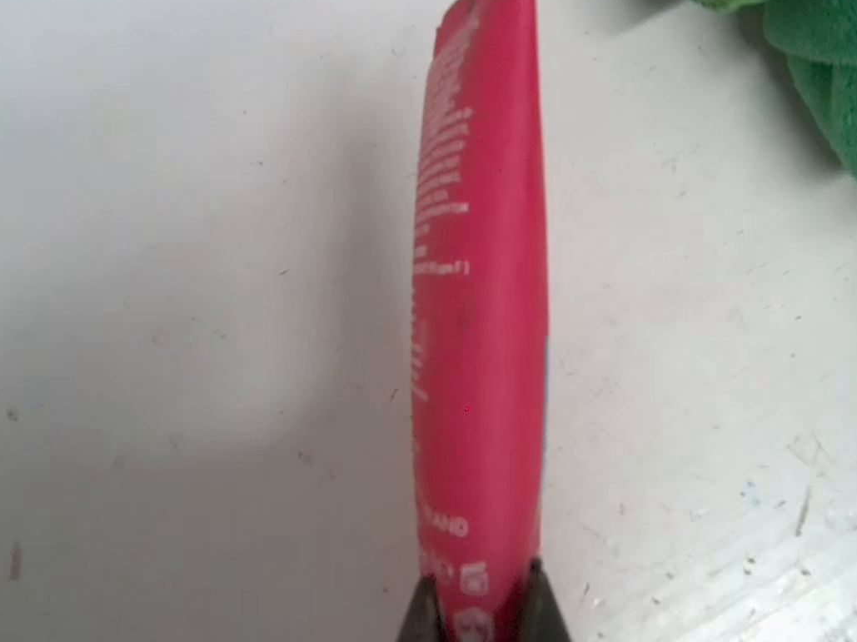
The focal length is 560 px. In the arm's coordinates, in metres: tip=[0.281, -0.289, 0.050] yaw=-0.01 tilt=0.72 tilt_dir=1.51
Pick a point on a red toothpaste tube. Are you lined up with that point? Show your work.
Red toothpaste tube: pixel (481, 309)
Going straight down, the gripper lands at: (474, 597)
Error right in the picture ≈ 0.000 m
Error up in the picture ≈ 0.041 m
Picture right, in the arm's axes = (cos(yaw), sin(yaw)) = (cos(-0.01), sin(-0.01)) = (1.000, -0.010)
Picture up, in the arm's axes = (-sin(yaw), cos(yaw)) = (0.010, 1.000)
Move = error right · picture right + error up · picture up = 0.000 · (1.000, -0.010) + 0.041 · (0.010, 1.000) = (0.000, 0.041) m
New position = tip + move = (0.281, -0.289) + (0.000, 0.041) = (0.281, -0.248) m
Distance to move = √(0.000² + 0.041²) = 0.041 m
Lined up (within 0.02 m)? 0.041 ≥ 0.02, so no
